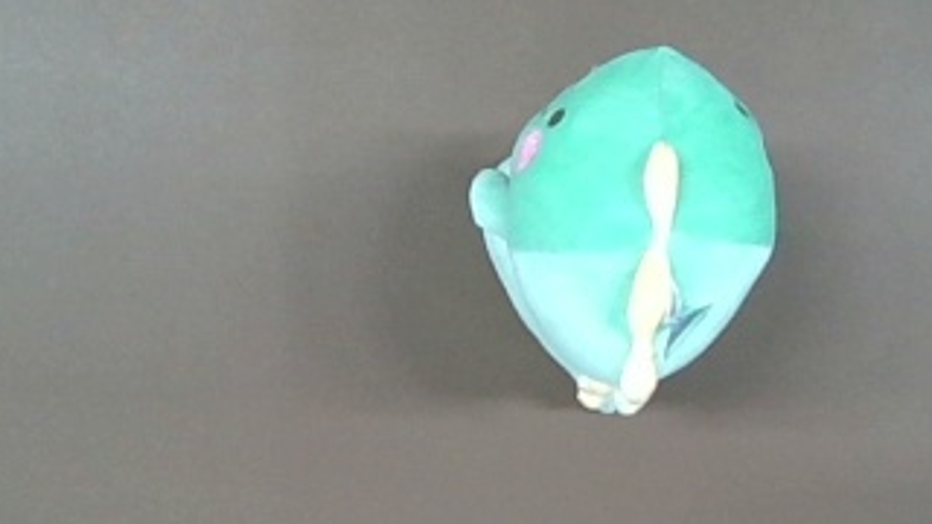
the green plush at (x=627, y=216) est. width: 11.5 cm
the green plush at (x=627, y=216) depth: 39.8 cm
